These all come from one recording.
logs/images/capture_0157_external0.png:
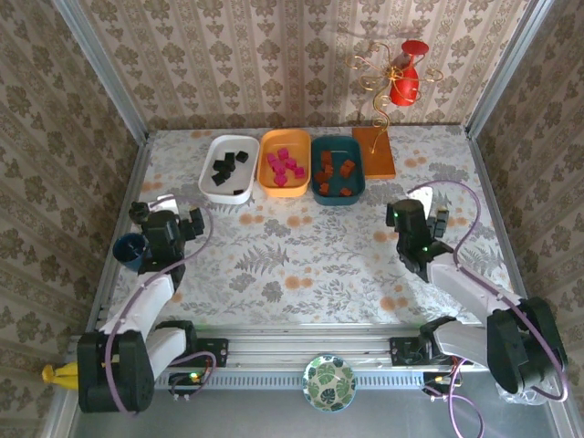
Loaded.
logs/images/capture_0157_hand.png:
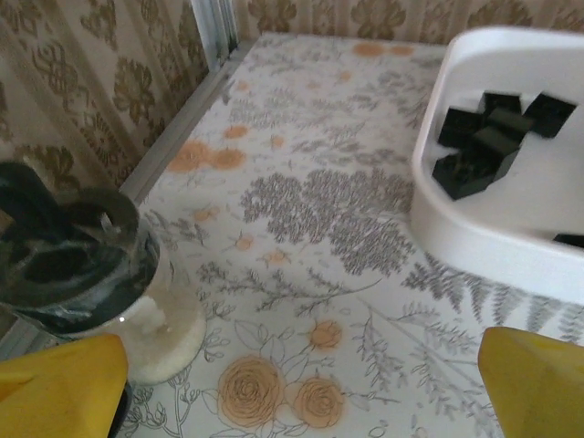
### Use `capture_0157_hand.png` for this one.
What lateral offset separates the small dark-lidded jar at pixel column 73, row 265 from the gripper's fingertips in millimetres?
88 millimetres left

